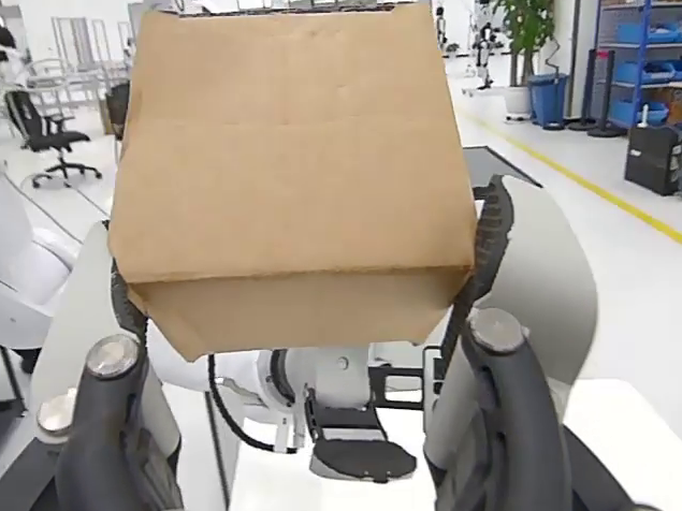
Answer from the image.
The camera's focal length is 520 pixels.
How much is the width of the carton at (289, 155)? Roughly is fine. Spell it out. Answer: Eight centimetres.
